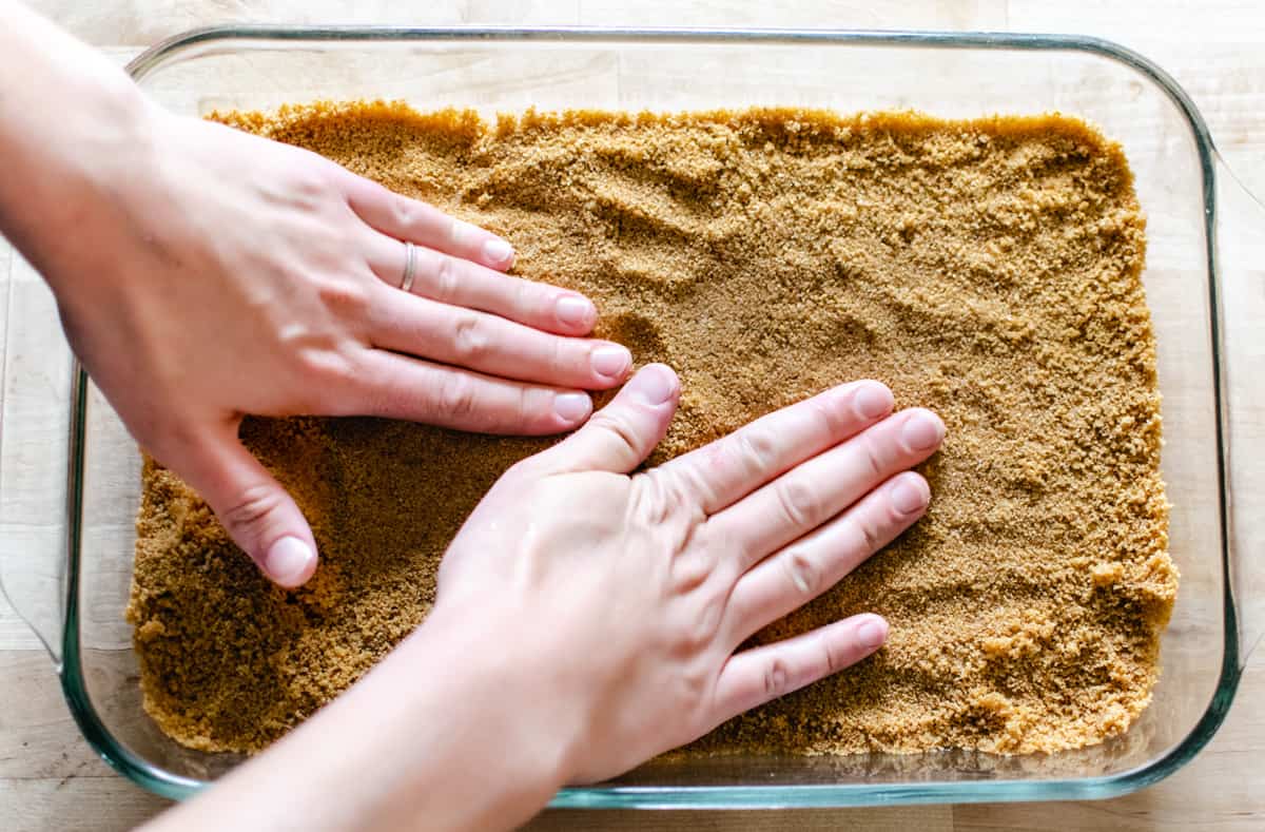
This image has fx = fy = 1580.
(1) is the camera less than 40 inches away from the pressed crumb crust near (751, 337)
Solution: yes
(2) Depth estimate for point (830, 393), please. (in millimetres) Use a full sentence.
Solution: Point (830, 393) sits 466 millimetres from the camera.
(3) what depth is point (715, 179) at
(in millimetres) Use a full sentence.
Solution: The distance between the lens and point (715, 179) is 474 millimetres.
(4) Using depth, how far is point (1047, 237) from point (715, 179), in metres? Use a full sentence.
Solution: Point (1047, 237) and point (715, 179) sit about 0.102 metres from each other.
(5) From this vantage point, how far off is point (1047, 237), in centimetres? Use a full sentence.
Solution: The camera sees point (1047, 237) at a depth of 47.8 centimetres.
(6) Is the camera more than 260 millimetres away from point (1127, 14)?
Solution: yes
